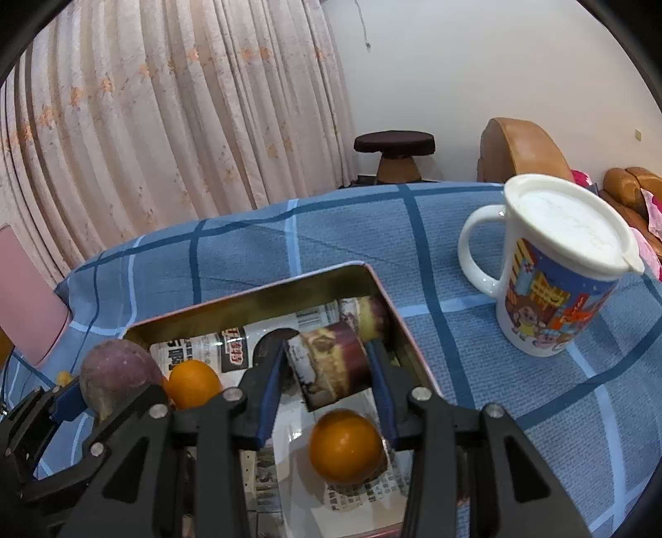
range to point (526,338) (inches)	4.9
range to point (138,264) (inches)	9.6
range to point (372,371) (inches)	3.9
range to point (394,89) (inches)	66.3
